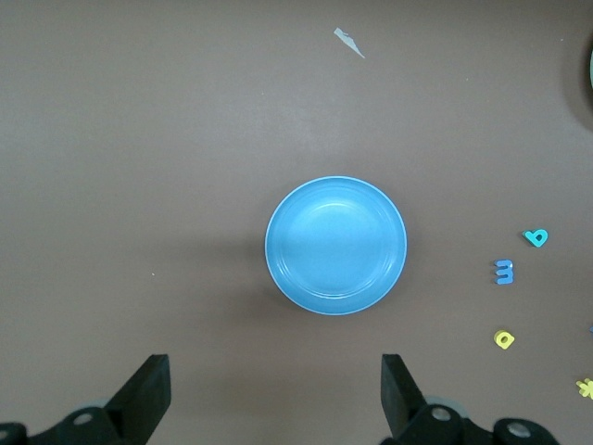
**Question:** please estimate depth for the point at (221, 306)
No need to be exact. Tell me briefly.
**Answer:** The point at (221, 306) lies at roughly 53cm from the camera.

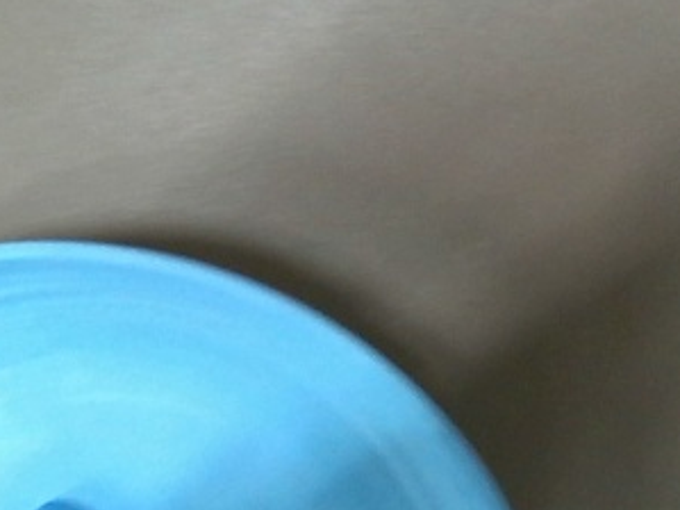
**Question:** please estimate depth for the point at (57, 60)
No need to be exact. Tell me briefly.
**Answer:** The point at (57, 60) lies at roughly 19cm from the camera.

